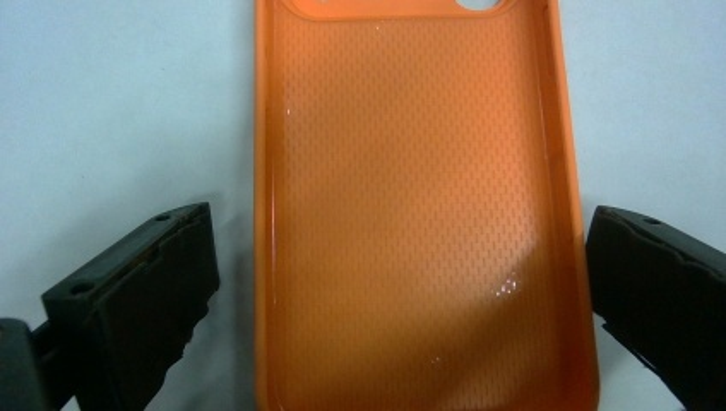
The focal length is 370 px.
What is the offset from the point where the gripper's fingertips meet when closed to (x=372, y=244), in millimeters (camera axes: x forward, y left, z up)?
(-27, 7, -1)

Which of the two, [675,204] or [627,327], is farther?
[675,204]

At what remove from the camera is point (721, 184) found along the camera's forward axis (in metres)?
0.097

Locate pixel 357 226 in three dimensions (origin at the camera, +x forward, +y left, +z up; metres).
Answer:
(0.086, 0.001, -0.005)

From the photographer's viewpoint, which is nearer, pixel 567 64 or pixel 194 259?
pixel 194 259

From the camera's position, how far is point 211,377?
90 mm

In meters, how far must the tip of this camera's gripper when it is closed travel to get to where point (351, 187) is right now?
0.027

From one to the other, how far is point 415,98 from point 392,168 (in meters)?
0.020

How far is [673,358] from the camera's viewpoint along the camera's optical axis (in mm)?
63

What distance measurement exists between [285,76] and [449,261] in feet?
0.212

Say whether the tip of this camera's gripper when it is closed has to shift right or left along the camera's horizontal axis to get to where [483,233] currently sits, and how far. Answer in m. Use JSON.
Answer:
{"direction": "right", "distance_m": 0.021}

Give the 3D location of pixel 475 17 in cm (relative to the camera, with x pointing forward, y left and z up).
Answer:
(10.2, -3.1, 5.2)

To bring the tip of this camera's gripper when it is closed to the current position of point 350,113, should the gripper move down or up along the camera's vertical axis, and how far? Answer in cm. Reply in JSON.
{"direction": "up", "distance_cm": 3.2}

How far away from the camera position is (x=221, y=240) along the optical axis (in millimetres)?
95

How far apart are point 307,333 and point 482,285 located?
0.044m

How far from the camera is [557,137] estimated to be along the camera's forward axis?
95mm

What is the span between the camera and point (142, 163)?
0.321 ft

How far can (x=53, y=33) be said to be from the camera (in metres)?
0.104

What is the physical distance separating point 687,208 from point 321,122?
0.322 ft

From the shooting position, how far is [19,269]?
0.093 meters

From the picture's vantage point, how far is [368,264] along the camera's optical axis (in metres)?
0.086

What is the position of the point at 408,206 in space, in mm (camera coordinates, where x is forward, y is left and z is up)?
(94, -11, 0)

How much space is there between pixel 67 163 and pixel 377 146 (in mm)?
82

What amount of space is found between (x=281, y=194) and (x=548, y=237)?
6.7 centimetres

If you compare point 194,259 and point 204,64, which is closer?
point 194,259
